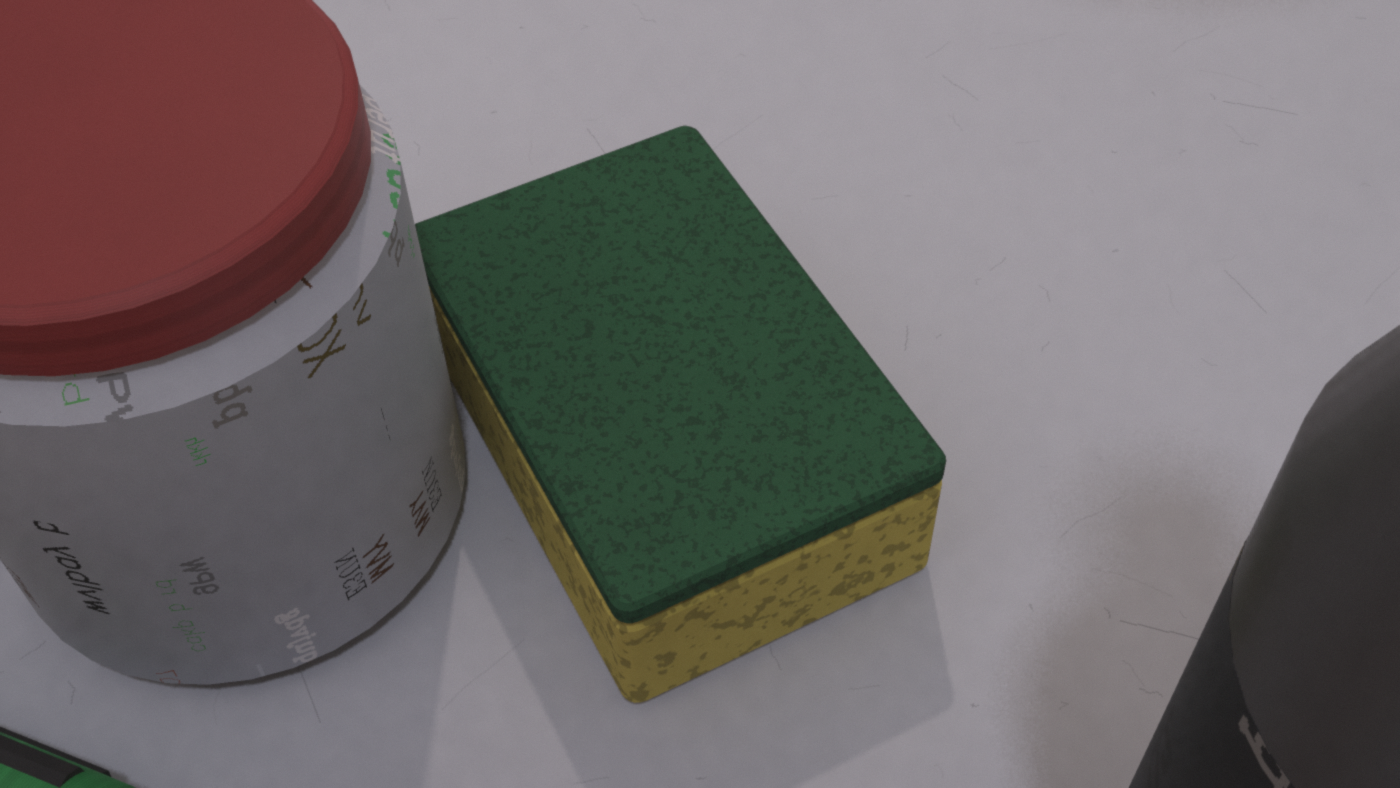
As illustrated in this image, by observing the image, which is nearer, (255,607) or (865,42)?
(255,607)

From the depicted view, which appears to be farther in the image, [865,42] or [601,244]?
[865,42]

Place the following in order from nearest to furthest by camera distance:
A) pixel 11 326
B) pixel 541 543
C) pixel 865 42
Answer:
pixel 11 326
pixel 541 543
pixel 865 42

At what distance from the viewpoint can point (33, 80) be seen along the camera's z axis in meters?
0.24

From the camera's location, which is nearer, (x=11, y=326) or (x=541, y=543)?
(x=11, y=326)

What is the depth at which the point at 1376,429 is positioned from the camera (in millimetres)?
142

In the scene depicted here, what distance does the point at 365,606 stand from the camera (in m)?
0.29

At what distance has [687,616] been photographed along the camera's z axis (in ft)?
0.90

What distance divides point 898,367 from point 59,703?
0.587ft

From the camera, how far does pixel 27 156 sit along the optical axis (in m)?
0.23

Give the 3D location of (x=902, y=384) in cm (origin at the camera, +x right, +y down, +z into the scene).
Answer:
(4.3, -0.2, 33.7)

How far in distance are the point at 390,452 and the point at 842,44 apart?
189mm

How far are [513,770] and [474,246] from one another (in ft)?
0.33

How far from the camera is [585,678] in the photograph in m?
0.29

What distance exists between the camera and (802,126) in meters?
0.39

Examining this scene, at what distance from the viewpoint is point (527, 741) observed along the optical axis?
288mm

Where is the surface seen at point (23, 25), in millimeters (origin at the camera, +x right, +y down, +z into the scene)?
(-107, -58, 251)

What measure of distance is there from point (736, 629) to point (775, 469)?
3.1 cm

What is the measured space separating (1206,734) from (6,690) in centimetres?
22.1

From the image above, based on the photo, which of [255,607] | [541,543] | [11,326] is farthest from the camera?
[541,543]

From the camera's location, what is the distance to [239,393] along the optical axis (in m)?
0.23

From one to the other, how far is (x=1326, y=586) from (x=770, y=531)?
0.444 feet

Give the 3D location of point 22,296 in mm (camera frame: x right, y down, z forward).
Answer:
(-92, -13, 216)
